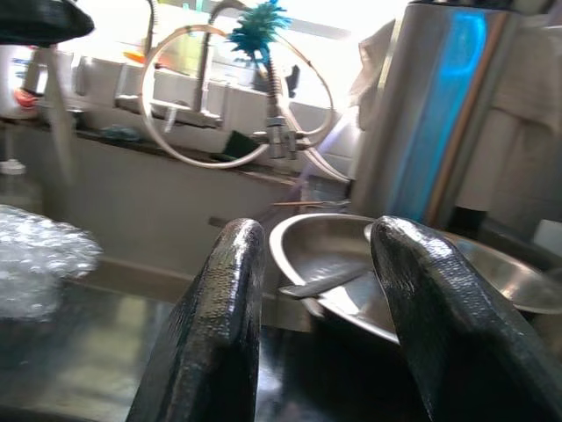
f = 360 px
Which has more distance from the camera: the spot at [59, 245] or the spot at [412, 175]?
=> spot at [412, 175]
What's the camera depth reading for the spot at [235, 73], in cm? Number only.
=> 64.1
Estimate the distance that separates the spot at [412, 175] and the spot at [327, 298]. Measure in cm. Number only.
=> 22.8
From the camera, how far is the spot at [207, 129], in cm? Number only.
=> 63.7
